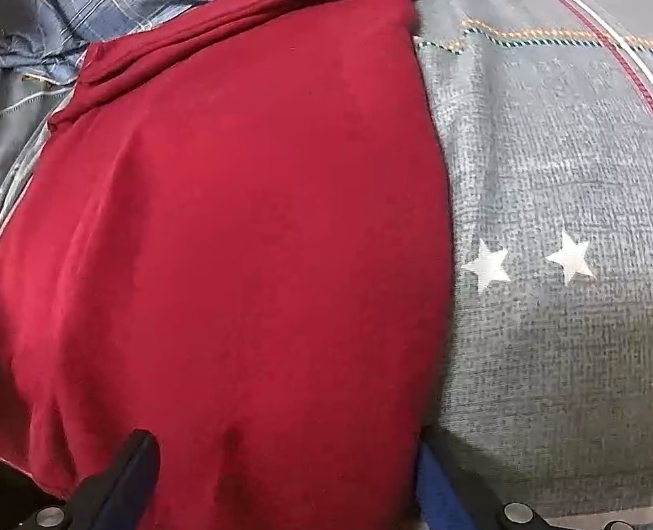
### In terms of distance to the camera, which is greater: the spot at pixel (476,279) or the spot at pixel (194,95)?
The spot at pixel (194,95) is further away.

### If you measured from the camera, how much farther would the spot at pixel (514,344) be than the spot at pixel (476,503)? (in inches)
By about 1.2 inches.

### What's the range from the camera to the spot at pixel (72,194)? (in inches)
Roughly 9.0 inches.

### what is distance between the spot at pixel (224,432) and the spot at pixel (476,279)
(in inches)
Just about 3.6 inches.

